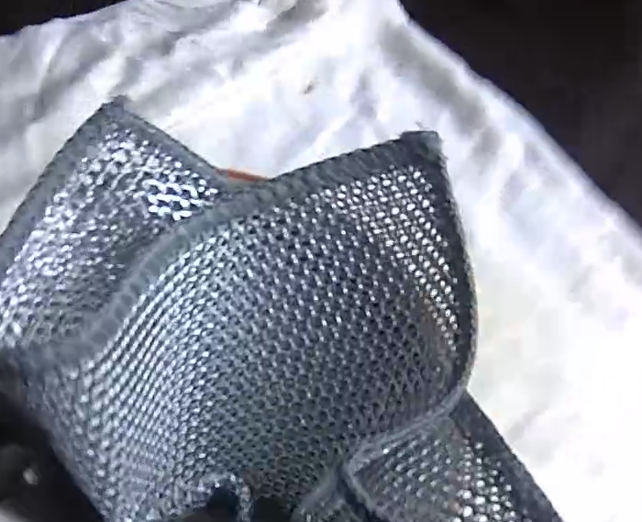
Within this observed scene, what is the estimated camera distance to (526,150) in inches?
10.22

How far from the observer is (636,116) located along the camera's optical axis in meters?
0.296

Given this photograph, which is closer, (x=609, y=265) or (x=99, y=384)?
(x=99, y=384)

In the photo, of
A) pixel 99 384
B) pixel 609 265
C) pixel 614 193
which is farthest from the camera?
pixel 614 193

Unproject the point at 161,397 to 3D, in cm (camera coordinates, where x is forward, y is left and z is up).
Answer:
(12.5, 3.0, -2.6)

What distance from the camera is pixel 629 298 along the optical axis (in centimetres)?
23.5

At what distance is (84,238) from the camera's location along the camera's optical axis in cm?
12.9

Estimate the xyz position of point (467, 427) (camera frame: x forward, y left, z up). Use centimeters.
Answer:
(11.6, -2.6, -2.9)

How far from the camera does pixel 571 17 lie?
1.077 ft

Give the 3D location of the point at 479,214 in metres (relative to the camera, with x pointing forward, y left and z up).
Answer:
(0.244, -0.057, 0.018)

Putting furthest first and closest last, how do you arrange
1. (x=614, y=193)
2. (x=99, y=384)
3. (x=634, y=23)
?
(x=634, y=23), (x=614, y=193), (x=99, y=384)

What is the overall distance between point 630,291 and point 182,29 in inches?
7.86

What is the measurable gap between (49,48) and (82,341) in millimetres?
174

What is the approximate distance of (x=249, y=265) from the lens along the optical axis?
0.131 meters

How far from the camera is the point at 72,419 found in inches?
4.62

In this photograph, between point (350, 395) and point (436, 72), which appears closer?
point (350, 395)

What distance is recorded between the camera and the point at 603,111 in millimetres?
292

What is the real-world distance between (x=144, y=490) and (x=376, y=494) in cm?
4.6

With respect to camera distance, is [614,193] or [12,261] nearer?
[12,261]

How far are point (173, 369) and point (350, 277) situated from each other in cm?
3.8

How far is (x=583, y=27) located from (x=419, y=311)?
0.886 feet

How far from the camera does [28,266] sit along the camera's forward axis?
4.86 inches

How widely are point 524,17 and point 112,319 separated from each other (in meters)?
0.276
